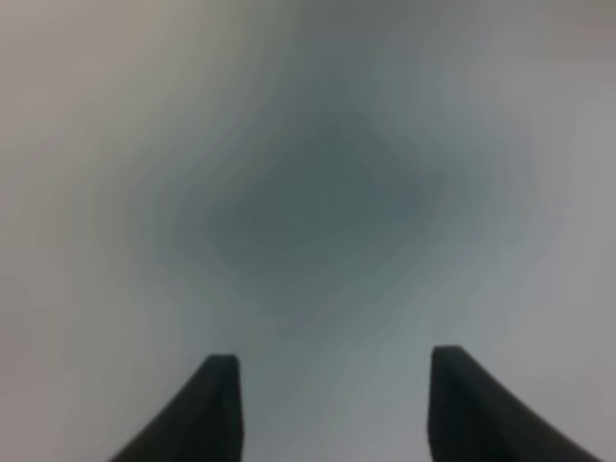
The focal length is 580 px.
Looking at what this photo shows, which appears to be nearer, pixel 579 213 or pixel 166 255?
pixel 166 255

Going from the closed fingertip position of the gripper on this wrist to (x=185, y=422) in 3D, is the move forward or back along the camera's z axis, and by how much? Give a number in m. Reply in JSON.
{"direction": "back", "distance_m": 0.025}

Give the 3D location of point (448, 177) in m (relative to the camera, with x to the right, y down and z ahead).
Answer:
(0.061, -0.024, 0.249)

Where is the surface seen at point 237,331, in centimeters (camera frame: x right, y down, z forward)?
(-3.0, 4.3, 25.7)

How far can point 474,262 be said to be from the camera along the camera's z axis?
0.272 meters

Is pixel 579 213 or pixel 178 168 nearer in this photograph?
pixel 178 168

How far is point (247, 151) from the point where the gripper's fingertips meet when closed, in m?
0.123

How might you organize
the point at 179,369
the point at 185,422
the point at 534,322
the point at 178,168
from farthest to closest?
1. the point at 534,322
2. the point at 179,369
3. the point at 178,168
4. the point at 185,422

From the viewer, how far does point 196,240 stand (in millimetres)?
234

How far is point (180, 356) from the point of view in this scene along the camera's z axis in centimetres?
25.5

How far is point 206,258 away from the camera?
238 mm

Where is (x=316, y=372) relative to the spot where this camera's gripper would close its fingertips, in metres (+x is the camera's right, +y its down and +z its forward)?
(0.000, 0.036, 0.158)

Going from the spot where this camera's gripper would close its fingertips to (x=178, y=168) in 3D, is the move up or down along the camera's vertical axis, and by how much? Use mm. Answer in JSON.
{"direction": "up", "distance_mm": 55}

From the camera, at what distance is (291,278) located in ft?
0.827

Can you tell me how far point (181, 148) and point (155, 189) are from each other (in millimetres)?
19

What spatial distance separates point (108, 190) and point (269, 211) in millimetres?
62

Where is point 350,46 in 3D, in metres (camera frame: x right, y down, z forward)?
(0.016, -0.069, 0.214)

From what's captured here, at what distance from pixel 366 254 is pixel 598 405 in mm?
186

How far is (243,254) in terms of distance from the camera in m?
0.242

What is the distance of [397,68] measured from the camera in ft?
0.728

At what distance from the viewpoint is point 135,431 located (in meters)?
0.088

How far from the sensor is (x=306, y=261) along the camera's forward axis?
0.250 meters

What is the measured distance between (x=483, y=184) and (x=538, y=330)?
9.4cm

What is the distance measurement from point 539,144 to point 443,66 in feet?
0.198

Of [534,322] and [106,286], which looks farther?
[534,322]

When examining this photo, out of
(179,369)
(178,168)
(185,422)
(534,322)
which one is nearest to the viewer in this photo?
(185,422)

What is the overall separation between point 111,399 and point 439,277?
0.516 feet
